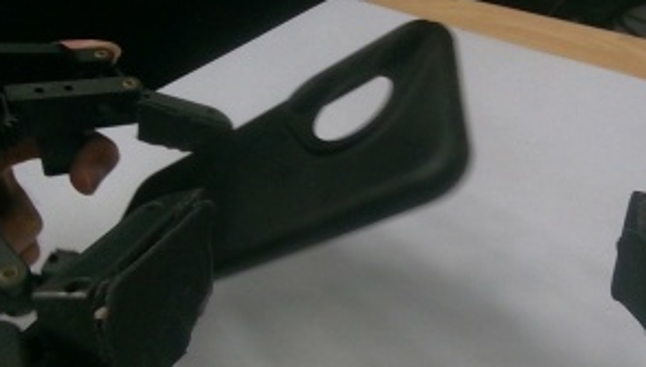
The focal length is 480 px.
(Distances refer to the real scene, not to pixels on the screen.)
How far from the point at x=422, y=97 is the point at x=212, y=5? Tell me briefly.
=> Around 1089 millimetres.
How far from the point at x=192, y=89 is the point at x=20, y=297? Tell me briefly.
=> Around 377 millimetres.
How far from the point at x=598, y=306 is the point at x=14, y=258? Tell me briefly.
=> Around 249 millimetres.
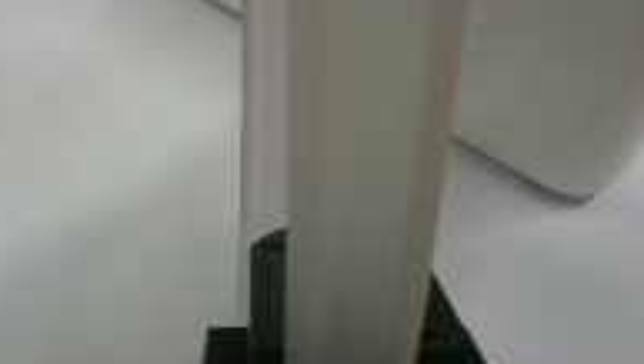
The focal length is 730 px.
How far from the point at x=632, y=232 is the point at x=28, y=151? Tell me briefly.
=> Around 234 millimetres.
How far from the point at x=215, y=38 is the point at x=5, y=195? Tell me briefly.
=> Around 131 millimetres.
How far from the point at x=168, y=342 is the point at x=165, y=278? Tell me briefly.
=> Around 26 millimetres.
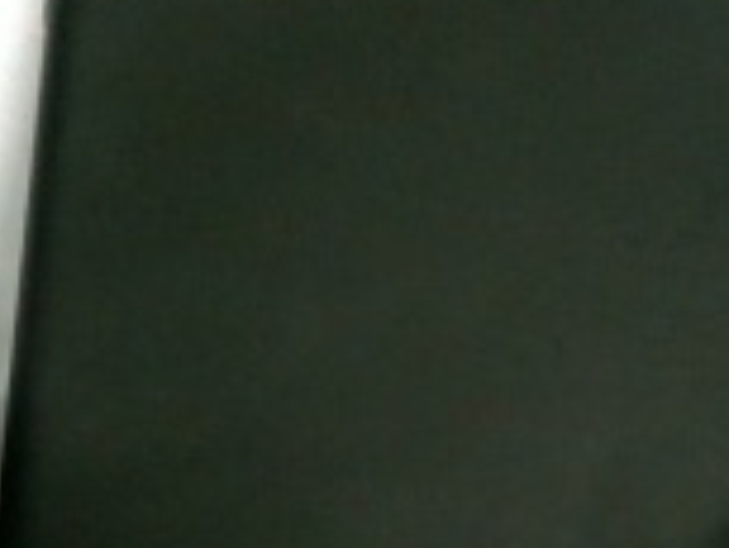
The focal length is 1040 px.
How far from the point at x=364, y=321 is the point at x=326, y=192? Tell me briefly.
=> Around 12 millimetres.
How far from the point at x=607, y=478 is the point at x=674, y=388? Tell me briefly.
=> Around 10 millimetres.
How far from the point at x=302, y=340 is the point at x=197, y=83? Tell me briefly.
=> Around 26 millimetres.
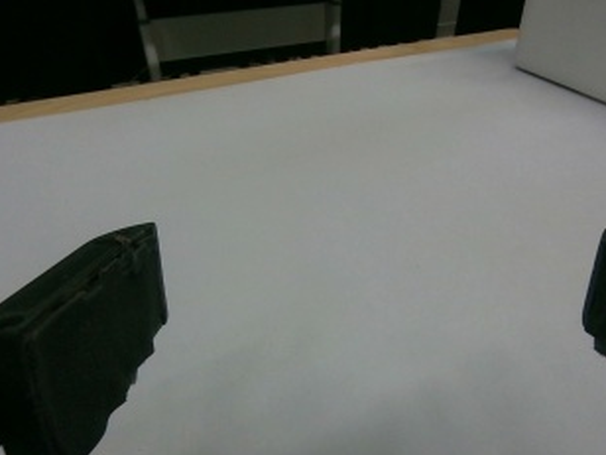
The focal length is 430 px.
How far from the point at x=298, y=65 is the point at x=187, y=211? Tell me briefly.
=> Around 324 millimetres.
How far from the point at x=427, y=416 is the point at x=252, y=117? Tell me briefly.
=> Around 277 millimetres.
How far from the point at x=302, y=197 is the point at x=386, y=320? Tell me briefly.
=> Around 105 millimetres.
